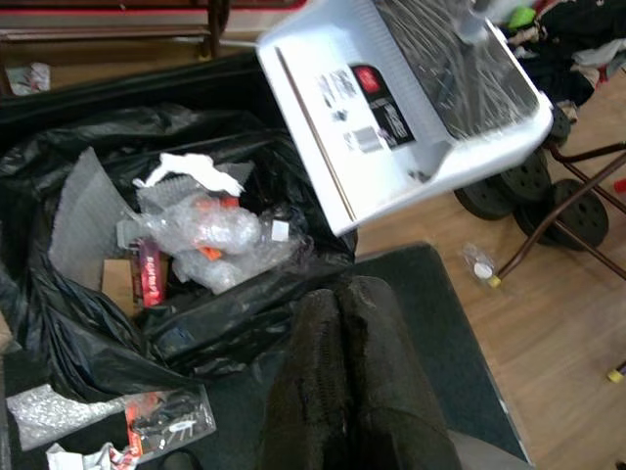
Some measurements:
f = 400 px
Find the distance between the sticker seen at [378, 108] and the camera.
0.447m
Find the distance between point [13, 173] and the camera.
0.514m
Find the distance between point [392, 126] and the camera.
0.438m
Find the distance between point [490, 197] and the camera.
1.120m
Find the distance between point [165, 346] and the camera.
0.532m
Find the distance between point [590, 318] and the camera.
1.129m
